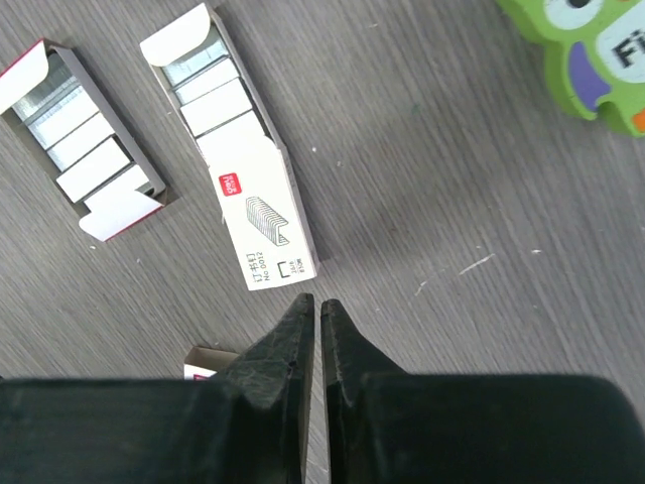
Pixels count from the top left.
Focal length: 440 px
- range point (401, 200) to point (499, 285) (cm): 5.9
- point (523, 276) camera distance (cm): 18.9
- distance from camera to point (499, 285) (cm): 19.2
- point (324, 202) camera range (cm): 18.8
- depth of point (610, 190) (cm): 17.2
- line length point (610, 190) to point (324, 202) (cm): 11.5
